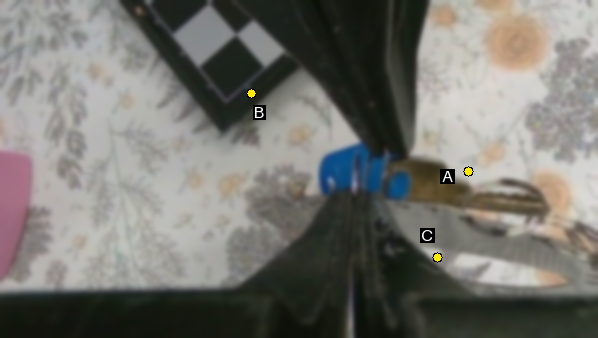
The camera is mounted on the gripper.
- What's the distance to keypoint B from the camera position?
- 36.3 centimetres
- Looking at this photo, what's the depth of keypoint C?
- 32.3 centimetres
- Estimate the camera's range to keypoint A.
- 32.7 centimetres
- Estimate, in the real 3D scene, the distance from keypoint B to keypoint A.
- 15.5 centimetres
